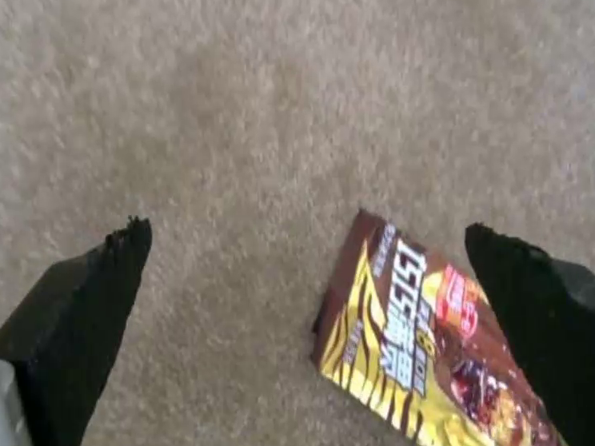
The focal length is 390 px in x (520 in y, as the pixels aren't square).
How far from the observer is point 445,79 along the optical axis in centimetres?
27.3

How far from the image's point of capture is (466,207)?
0.829 feet

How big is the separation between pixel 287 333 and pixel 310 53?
0.429 ft

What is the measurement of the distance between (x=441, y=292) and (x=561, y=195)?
0.13 metres

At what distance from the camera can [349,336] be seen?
0.656ft

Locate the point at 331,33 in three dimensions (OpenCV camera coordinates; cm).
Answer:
(2.2, -9.2, 25.4)

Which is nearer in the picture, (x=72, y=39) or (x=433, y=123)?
(x=72, y=39)

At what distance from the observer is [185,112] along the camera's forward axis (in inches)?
8.38

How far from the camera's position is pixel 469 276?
0.720 ft

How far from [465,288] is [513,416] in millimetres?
52

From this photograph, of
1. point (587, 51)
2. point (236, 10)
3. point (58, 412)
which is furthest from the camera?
point (587, 51)

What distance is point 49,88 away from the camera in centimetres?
19.4

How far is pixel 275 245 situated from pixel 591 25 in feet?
1.01

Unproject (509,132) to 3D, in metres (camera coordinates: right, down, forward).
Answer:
(0.147, -0.047, 0.278)

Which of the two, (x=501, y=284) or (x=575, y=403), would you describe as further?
(x=501, y=284)

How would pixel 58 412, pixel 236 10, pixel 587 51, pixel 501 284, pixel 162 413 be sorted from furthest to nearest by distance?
pixel 587 51 → pixel 236 10 → pixel 162 413 → pixel 501 284 → pixel 58 412

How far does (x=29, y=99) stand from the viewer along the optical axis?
190 millimetres

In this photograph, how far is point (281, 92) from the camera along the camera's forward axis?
0.23 metres

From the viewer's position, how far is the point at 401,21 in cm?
27.4

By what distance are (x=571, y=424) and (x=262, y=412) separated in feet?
0.43

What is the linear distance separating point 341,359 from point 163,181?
0.11m

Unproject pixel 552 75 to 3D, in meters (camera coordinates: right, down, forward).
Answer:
(0.192, -0.084, 0.304)

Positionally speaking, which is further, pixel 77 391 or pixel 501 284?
pixel 501 284
